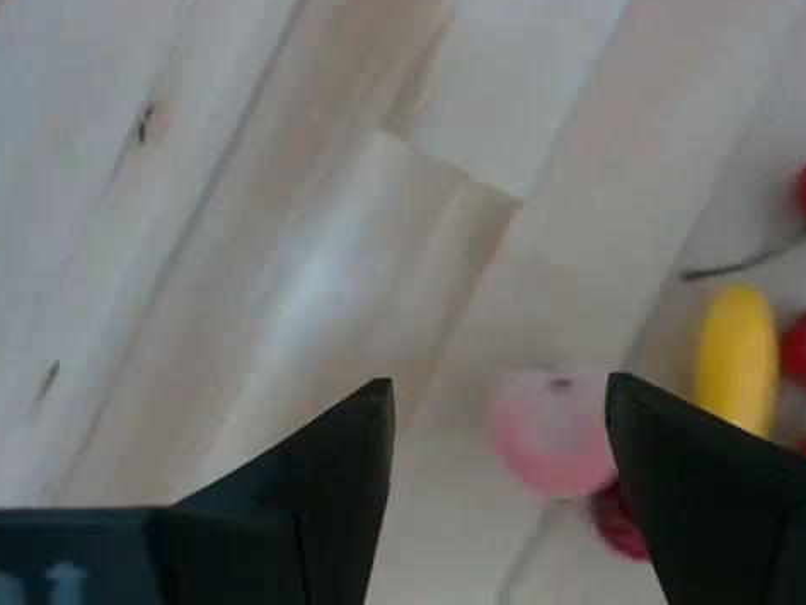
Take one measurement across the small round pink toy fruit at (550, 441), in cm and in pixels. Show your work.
Actual span ≈ 2.9 cm
Edges: (540, 371), (559, 496)
Span in the image = √((559 - 540)² + (496 - 371)²) = 126 px
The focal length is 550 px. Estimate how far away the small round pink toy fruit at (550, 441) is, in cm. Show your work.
Depth = focal length × actual span / span in the image = 550 × 2.9 / 126 = 12.7 cm
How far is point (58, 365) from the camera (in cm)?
15.2
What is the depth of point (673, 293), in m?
0.145
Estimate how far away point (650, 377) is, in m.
0.146
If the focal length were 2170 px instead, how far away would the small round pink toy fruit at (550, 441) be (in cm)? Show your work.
Depth = focal length × actual span / span in the image = 2170 × 2.9 / 126 = 49.9 cm
